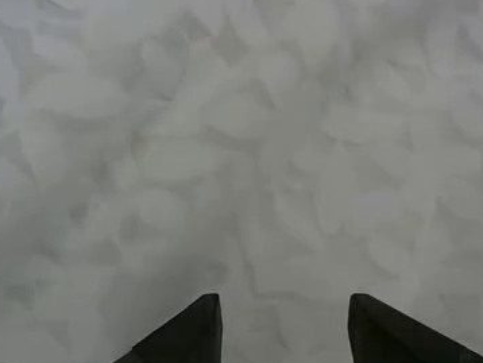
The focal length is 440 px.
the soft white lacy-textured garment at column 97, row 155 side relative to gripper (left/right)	Left
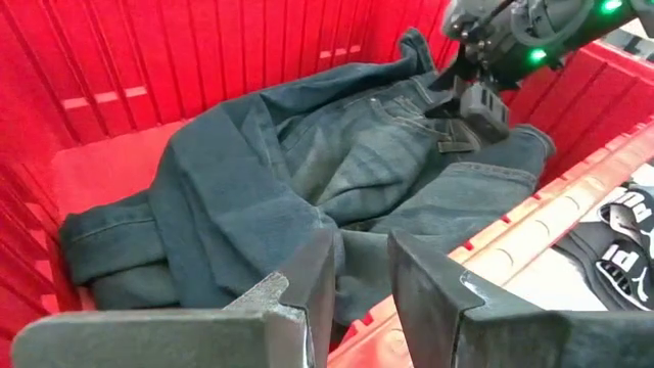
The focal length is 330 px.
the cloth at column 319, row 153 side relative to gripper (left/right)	Left
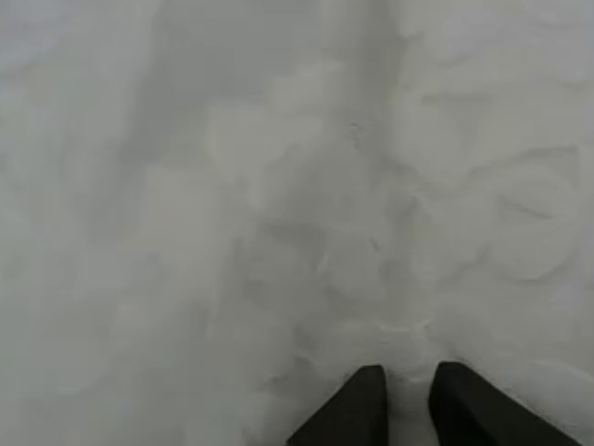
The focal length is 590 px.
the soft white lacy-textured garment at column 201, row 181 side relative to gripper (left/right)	Left
